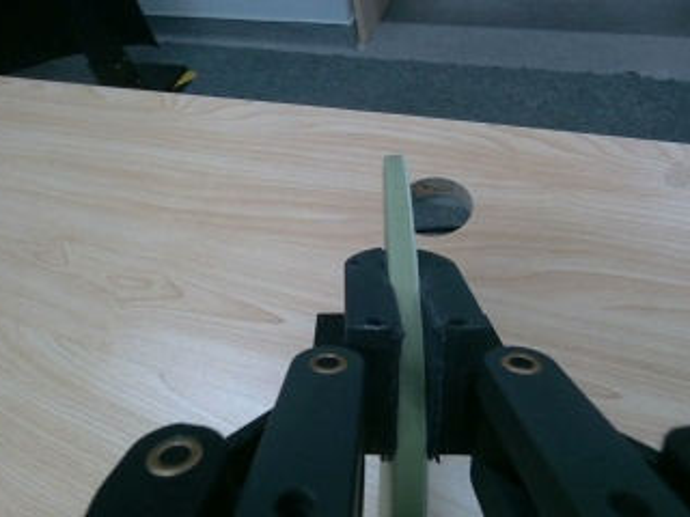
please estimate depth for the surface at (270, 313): The estimated depth of the surface at (270, 313) from the camera is 277 mm.
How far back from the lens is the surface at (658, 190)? The distance between the camera and the surface at (658, 190) comes out to 278 mm.
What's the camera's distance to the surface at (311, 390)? Measured from the camera, the surface at (311, 390) is 65 mm away.
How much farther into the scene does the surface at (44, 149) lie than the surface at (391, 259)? Relative to the camera, the surface at (44, 149) is deeper than the surface at (391, 259) by 311 mm.
